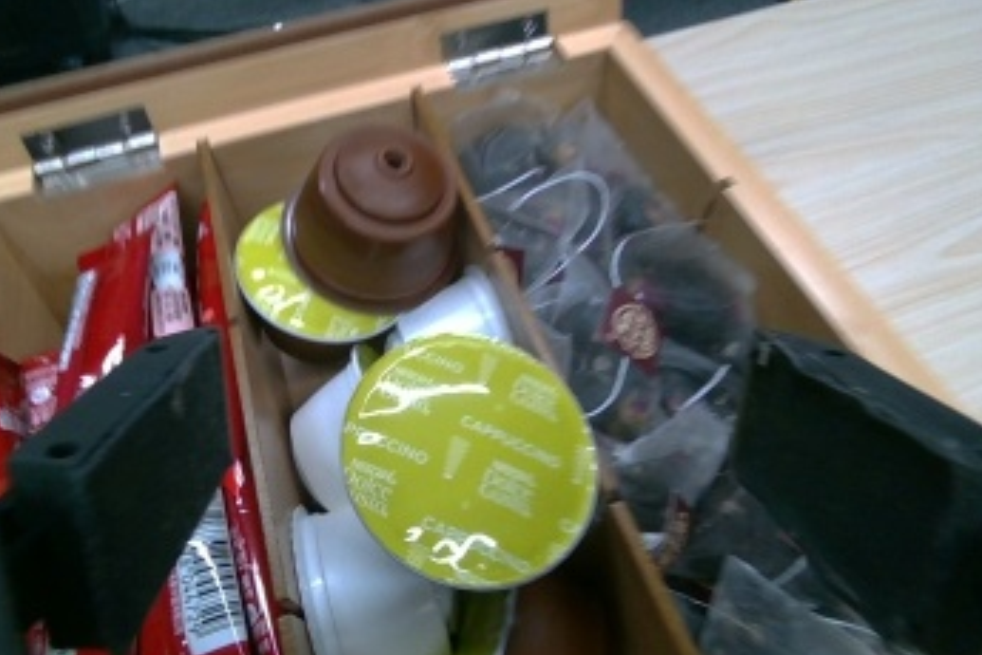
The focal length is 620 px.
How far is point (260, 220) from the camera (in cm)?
18.7
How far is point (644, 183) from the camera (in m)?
0.192
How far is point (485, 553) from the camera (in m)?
0.115
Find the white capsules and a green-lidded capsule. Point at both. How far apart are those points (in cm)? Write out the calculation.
White capsules: at (357, 596), depth ≈ 13.6 cm
Green-lidded capsule: at (471, 459), depth ≈ 12.3 cm
Offset across the image ≈ 4.1 cm
Depth offset = 13.6 - 12.3 = 1.3 cm
Straight-line distance = √(offset across the image² + depth offset²) = √(4.1² + 1.3²) = 4.3 cm
